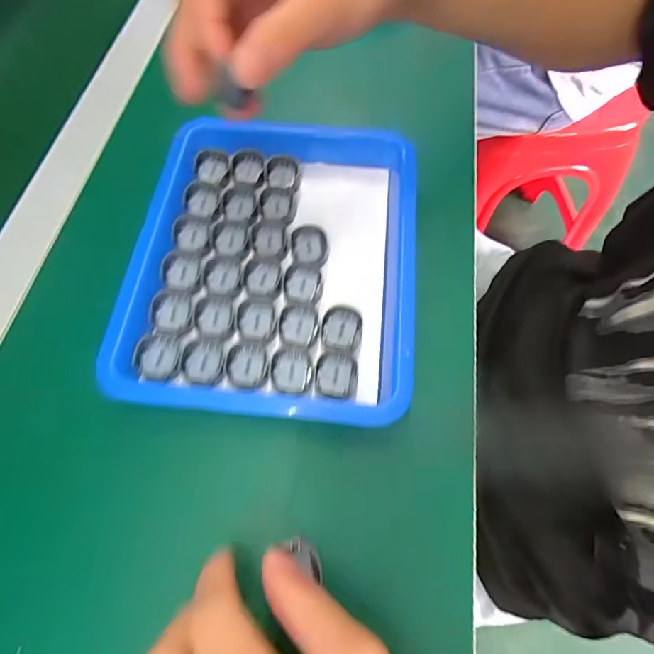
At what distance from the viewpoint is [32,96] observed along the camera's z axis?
101.5 centimetres

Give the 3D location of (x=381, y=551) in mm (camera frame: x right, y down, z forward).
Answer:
(31, 129, 246)

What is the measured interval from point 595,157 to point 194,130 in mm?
762

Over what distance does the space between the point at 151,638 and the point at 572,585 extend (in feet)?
0.914

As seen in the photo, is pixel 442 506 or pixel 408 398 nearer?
pixel 408 398

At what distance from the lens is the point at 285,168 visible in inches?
12.58

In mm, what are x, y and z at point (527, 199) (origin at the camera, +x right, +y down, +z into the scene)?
(576, -366, 1235)

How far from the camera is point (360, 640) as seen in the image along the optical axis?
6.18 inches

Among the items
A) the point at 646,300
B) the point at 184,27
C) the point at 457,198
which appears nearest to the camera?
the point at 184,27

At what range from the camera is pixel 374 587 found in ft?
0.756

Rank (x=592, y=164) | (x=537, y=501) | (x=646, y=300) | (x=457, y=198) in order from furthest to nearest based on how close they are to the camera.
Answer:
(x=592, y=164)
(x=457, y=198)
(x=537, y=501)
(x=646, y=300)

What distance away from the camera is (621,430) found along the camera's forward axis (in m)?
0.241

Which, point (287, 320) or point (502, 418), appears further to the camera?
point (502, 418)

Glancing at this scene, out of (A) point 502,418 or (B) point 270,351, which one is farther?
(A) point 502,418

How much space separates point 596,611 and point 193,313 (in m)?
0.341

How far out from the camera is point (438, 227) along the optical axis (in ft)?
1.166

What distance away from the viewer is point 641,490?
22.0 centimetres

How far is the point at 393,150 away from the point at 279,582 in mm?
280

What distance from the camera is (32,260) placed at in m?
0.300

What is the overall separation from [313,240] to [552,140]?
0.672 meters

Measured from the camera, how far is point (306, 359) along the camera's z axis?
0.837 ft

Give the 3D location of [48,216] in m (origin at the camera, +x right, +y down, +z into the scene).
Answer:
(-0.204, -0.081, 0.315)

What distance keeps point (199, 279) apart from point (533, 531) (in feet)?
0.977
